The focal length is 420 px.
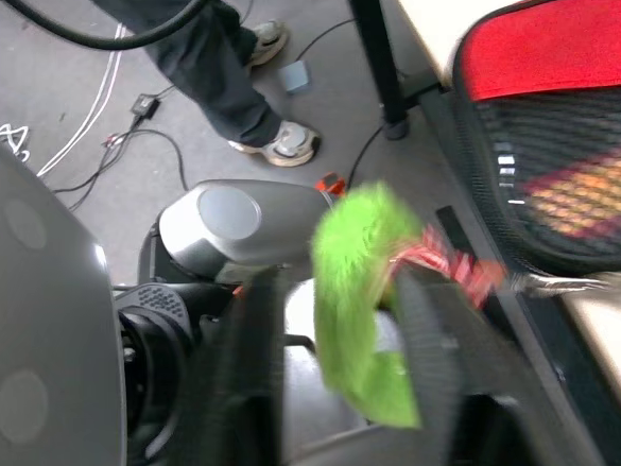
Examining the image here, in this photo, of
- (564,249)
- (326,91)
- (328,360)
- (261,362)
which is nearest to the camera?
(261,362)

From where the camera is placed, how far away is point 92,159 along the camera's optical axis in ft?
4.492

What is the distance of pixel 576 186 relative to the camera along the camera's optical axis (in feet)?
0.578

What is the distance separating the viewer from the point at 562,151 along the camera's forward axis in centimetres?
18.2

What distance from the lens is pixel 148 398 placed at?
217mm

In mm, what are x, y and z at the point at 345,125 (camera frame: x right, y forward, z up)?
(93, 1105, 284)

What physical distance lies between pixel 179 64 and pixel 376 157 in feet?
1.660

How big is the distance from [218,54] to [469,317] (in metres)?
0.961

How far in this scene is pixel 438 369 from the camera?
0.069 metres

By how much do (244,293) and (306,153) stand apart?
103.0cm

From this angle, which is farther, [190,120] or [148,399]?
[190,120]

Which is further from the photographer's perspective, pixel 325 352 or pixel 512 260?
pixel 512 260

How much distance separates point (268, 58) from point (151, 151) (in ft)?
1.518

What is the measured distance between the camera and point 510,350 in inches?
2.70

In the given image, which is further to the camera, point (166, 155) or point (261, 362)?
point (166, 155)

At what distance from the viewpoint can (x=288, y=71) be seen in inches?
47.48

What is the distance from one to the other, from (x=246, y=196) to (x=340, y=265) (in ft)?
0.855

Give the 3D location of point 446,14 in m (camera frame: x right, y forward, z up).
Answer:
(0.080, 0.244, 0.128)

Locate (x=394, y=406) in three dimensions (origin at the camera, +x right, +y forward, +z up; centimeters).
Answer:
(2.0, 9.8, -4.1)

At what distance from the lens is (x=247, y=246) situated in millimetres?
337

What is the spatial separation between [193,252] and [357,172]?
30.66 inches

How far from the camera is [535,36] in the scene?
0.649 feet

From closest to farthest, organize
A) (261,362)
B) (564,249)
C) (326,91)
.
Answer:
(261,362)
(564,249)
(326,91)
